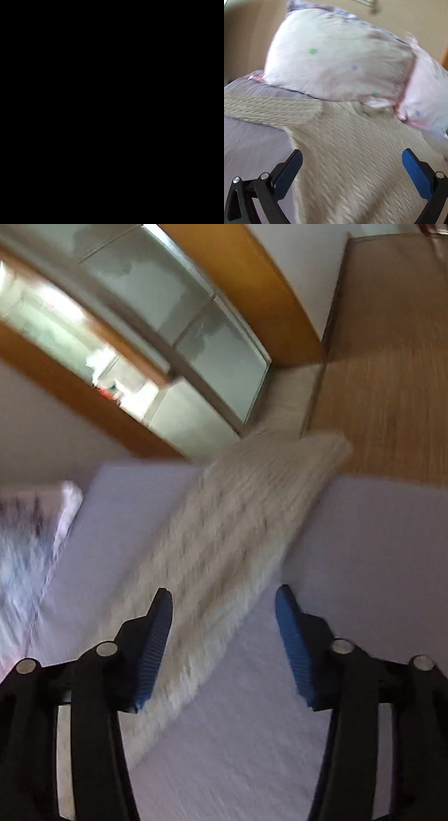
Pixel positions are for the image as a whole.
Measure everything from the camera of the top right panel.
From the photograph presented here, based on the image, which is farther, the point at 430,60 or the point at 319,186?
the point at 430,60

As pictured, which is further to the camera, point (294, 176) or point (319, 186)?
point (319, 186)

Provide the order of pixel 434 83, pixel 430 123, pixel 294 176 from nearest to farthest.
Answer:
pixel 294 176, pixel 434 83, pixel 430 123

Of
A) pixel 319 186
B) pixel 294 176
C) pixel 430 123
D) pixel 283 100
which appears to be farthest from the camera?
pixel 430 123

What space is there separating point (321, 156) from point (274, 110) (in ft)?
0.532

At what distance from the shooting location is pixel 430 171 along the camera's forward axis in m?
0.058

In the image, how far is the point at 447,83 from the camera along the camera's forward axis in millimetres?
376

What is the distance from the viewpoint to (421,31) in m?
0.389

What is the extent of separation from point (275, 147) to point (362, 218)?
18.2cm

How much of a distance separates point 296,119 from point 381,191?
230 millimetres

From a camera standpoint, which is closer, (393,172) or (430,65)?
(393,172)

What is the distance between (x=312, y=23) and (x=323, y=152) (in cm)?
37.5

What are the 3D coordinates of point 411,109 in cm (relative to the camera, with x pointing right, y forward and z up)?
(31.2, 43.2, 1.2)

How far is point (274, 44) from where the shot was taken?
0.316m

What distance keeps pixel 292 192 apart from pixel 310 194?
0.027 metres

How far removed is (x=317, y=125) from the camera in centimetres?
27.2

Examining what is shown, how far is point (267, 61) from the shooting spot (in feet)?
1.092

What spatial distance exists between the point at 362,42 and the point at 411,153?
0.342m

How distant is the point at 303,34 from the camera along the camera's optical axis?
0.306 meters

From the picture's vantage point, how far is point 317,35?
0.308 m

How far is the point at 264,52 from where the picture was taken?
0.443 m

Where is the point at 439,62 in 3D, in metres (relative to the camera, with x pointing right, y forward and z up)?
(0.579, 0.454, 0.304)

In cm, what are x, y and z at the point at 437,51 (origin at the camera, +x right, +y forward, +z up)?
(54.6, 42.5, 35.7)
